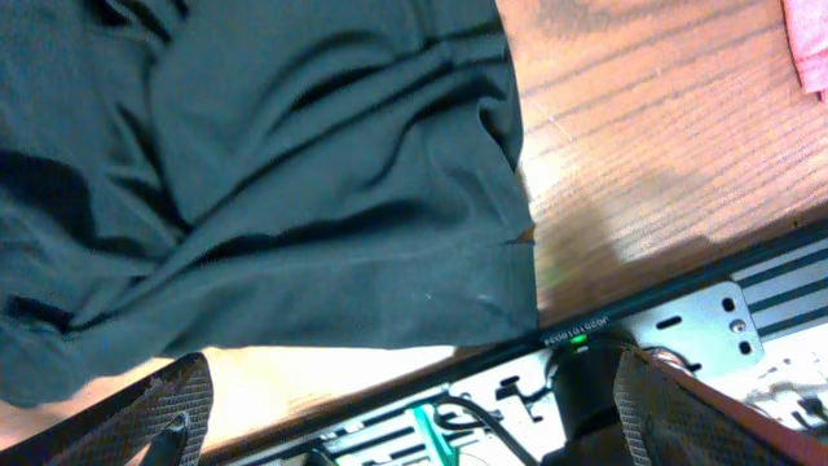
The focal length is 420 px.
(1) Ignoring left-right and up-down, how far ahead of the fingers along the gripper's pointing direction is the black fabric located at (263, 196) in millimetres? Digits only.
Solution: 186
(2) Would you say the black fabric is left or right of the gripper?
Solution: left
